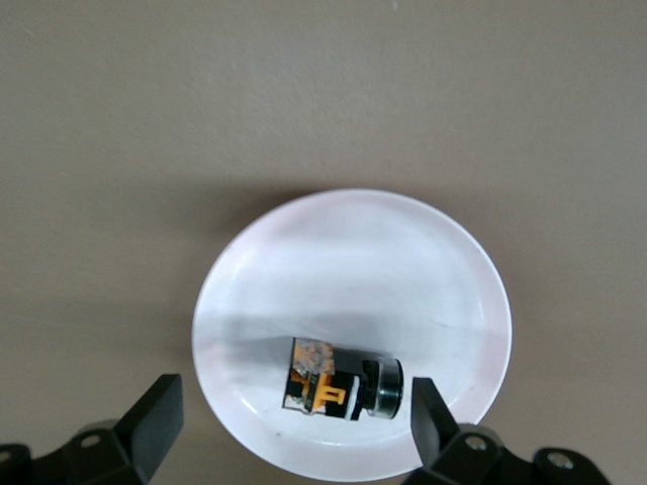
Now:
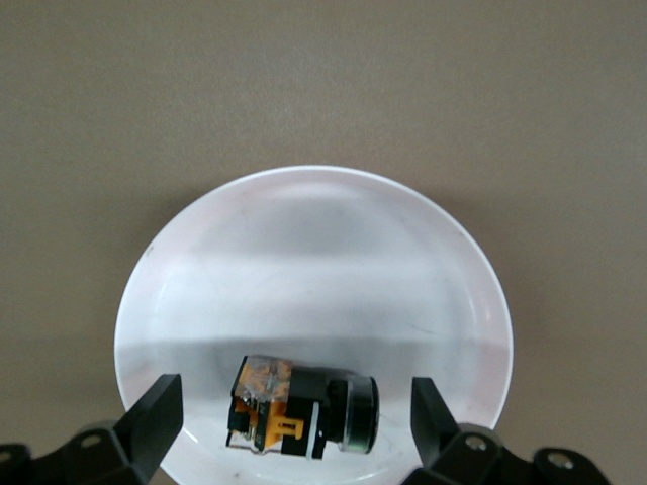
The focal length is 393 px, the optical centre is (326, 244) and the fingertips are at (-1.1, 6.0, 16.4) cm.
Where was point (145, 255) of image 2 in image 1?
[225, 253]
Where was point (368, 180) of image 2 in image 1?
[405, 203]
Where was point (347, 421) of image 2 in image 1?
[378, 393]
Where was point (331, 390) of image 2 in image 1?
[365, 368]
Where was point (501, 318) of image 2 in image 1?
[504, 313]
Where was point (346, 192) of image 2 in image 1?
[386, 210]
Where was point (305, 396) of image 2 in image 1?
[347, 371]
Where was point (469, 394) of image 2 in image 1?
[474, 374]
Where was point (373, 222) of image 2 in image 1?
[405, 235]
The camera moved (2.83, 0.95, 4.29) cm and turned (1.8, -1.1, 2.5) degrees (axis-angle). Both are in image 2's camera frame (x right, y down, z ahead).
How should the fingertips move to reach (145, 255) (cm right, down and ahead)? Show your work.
Match in image 1: (225, 253)
Lens distortion: small
Corrected for the turn = (225, 253) rotated by (-1.8, 1.1, -2.5) degrees = (234, 270)
Parallax in x = 234 - 145 = 89 px
Pixels from centre = 234 - 326 = -92 px
Depth = (focal length × move right - pixels from centre × move ahead) / parallax = (393 × 2.83 - (-92) × 4.29) / 89 = (1112.19 - (-394.68)) / 89 = 1506.87 / 89 = 16.9 cm
Right of the camera = (x - centre x) × depth / focal length = (145 - 326) × 16.9 / 393 = -7.8 cm
Down from the camera = (y - centre y) × depth / focal length = (255 - 244) × 16.9 / 393 = 0.5 cm
Offset = (right, down, depth) - fingertips = (-7.8, 0.5, 16.9) - (-1.1, 6.0, 16.4) = (-6.7, -5.5, 0.5) cm
If I closed now, would that point be between the fingertips? no
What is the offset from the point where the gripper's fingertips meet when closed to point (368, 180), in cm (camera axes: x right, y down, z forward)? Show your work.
Match in image 1: (405, 203)
Lens distortion: small
Corrected for the turn = (405, 203) rotated by (-1.8, 1.1, -2.5) degrees = (411, 212)
Parallax in x = 411 - 368 = 43 px
Pixels from centre = 411 - 326 = 85 px
Depth = (focal length × move right - pixels from centre × move ahead) / parallax = (393 × 2.83 - 85 × 4.29) / 43 = (1112.19 - 364.65) / 43 = 747.54 / 43 = 17.4 cm
Right of the camera = (x - centre x) × depth / focal length = (368 - 326) × 17.4 / 393 = 1.9 cm
Down from the camera = (y - centre y) × depth / focal length = (180 - 244) × 17.4 / 393 = -2.8 cm
Offset = (right, down, depth) - fingertips = (1.9, -2.8, 17.4) - (-1.1, 6.0, 16.4) = (3.0, -8.8, 1.0) cm
If I closed now, would that point be between the fingertips? no
